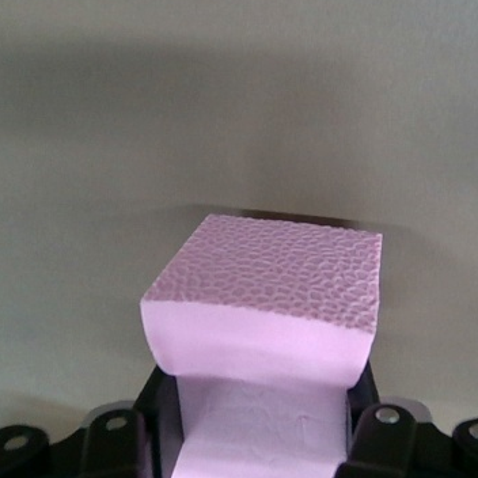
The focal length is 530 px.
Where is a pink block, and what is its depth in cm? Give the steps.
Pixel: (261, 313)
Opposite edges: (153, 350), (360, 371)
Size in the image = sqrt((360 - 153)^2 + (371 - 350)^2) = 208 px
Actual size ≈ 5.3 cm
Distance from the camera = focal length * actual size / size in the image = 530 * 5.3 / 208 = 13.5 cm
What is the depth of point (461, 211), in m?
0.191
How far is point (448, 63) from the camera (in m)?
0.177
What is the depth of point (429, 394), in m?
0.214
